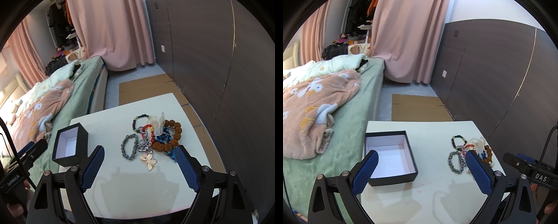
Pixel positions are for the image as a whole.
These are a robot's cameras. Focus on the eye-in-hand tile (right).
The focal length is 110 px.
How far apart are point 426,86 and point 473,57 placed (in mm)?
1070

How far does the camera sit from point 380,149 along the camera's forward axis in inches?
10.45

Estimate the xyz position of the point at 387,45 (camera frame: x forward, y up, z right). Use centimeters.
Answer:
(118.0, 105.4, -48.8)

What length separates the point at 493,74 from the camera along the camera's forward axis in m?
0.618

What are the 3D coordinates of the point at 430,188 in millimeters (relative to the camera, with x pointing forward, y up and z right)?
(216, -165, 21)

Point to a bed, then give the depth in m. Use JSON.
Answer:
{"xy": [348, 110], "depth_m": 0.355}

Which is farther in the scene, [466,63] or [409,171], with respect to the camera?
[466,63]

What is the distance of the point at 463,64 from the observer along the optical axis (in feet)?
3.137

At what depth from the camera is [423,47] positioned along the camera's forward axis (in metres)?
1.306

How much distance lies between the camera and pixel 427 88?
5.679ft

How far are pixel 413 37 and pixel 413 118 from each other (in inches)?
44.19

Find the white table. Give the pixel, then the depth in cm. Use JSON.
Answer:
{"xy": [429, 195], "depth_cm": 20.3}

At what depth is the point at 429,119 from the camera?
1.119 m

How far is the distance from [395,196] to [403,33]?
5.342 feet

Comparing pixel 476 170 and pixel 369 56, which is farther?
pixel 369 56

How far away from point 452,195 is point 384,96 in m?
1.331

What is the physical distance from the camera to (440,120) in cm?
114.0

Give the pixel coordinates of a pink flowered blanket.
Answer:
(312, 103)

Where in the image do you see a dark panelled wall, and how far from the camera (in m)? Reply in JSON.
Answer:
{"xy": [498, 77], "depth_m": 0.588}

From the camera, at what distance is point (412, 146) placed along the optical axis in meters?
0.303

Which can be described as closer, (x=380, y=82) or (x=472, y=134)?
(x=472, y=134)
